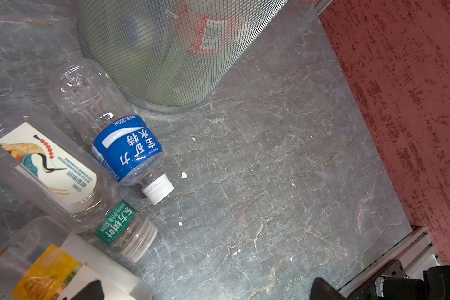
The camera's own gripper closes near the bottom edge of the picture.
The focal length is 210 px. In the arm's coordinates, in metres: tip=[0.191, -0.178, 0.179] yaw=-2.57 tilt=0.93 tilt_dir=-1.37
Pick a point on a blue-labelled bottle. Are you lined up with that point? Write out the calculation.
Blue-labelled bottle: at (84, 93)
Where the gripper would land if lowered straight down: (136, 274)
Error right in the picture ≈ -0.079 m
Error up in the picture ≈ 0.162 m
Picture right, in the arm's axes = (cos(yaw), sin(yaw)) = (cos(-2.57), sin(-2.57)) = (-0.841, -0.541)
Picture up, in the arm's axes = (-sin(yaw), cos(yaw)) = (0.541, -0.841)
Move = error right × picture right + error up × picture up = -0.079 × (-0.841, -0.541) + 0.162 × (0.541, -0.841) = (0.154, -0.094) m
Target = tip + move = (0.191, -0.178) + (0.154, -0.094) = (0.345, -0.272) m
Length of the move = √(0.154² + (-0.094)²) = 0.180 m
Lined up (within 0.02 m)? 0.180 ≥ 0.02, so no
